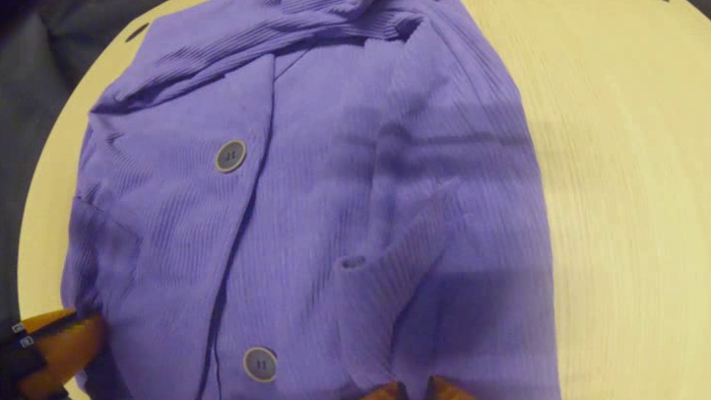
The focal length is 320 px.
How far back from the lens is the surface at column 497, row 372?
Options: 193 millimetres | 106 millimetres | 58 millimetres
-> 106 millimetres
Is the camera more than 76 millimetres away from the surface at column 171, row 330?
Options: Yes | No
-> Yes
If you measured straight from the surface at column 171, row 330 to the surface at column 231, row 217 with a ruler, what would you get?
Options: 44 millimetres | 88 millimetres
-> 88 millimetres
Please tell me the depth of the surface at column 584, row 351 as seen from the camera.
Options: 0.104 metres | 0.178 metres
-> 0.104 metres
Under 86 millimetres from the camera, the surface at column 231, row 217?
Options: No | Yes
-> No
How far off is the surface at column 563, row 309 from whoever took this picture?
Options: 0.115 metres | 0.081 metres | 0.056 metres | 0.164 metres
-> 0.115 metres
